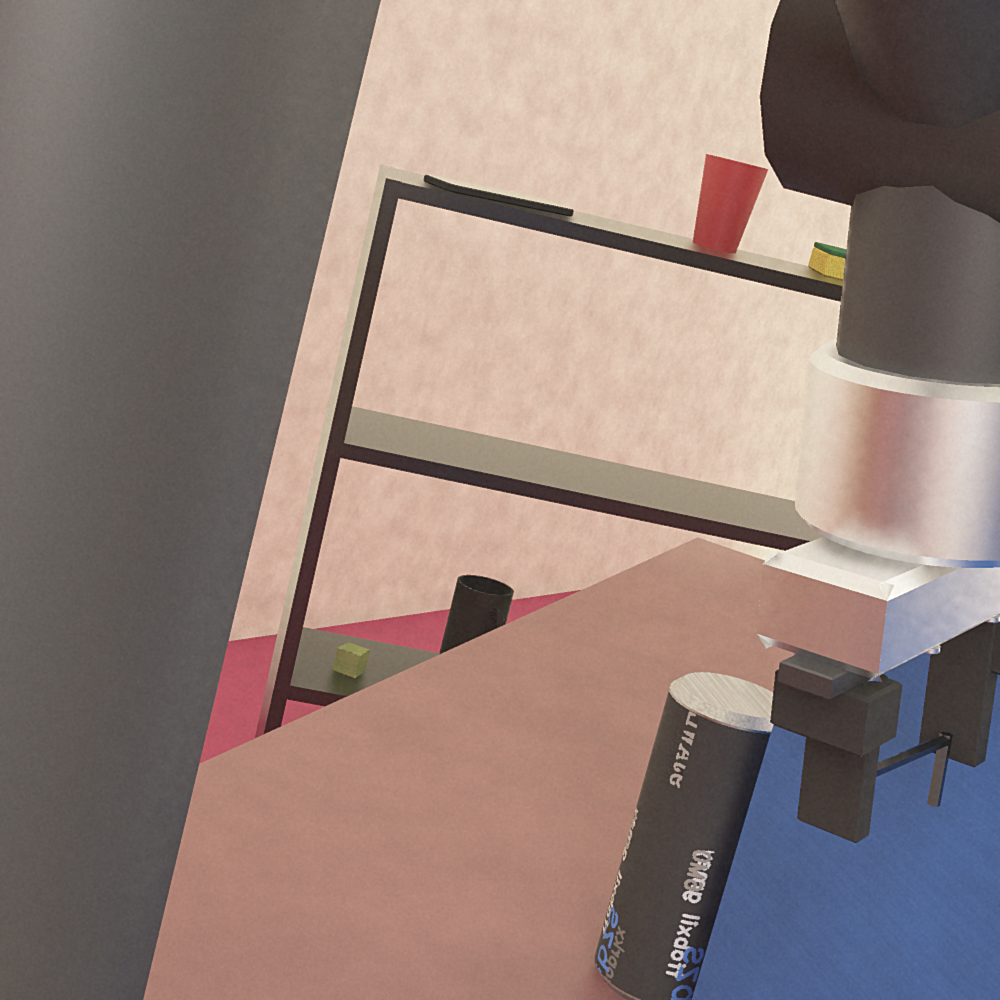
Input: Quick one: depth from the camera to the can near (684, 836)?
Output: 67.7 cm from the camera.
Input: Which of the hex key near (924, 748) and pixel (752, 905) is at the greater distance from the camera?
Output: My answer is pixel (752, 905).
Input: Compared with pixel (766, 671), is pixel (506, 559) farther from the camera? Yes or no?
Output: Yes
